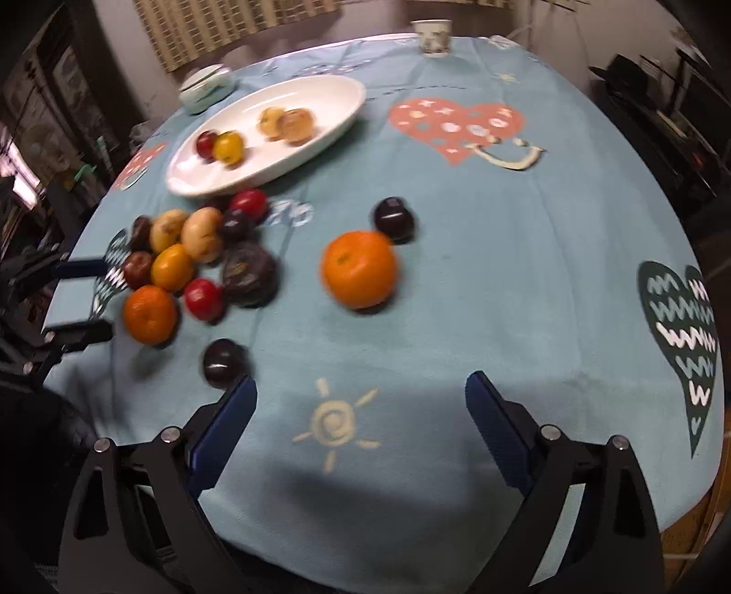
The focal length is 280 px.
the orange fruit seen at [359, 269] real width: 41 millimetres
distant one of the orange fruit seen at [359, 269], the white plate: the white plate
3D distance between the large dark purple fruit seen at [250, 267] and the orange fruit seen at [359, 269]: 80 millimetres
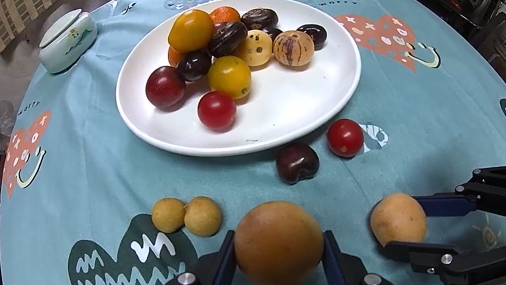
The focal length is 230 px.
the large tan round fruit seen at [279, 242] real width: 42 millimetres
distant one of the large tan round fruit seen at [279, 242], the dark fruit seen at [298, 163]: the dark fruit
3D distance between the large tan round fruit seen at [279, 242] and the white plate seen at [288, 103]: 141 millimetres
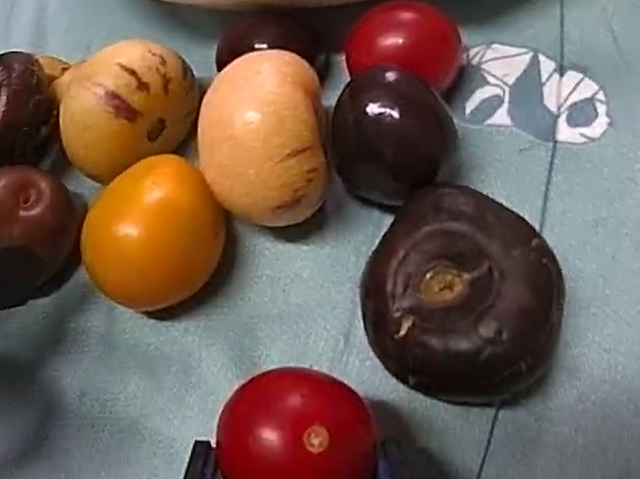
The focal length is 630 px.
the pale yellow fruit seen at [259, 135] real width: 30 millimetres
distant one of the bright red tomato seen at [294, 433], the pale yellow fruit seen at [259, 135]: the pale yellow fruit
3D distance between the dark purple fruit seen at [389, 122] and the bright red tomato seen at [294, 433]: 73 millimetres
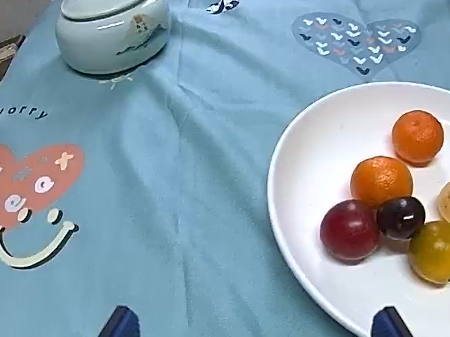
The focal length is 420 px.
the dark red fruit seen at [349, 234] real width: 37 millimetres
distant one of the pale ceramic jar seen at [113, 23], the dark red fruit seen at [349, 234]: the pale ceramic jar
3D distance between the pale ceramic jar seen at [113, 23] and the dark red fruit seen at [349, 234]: 316 millimetres
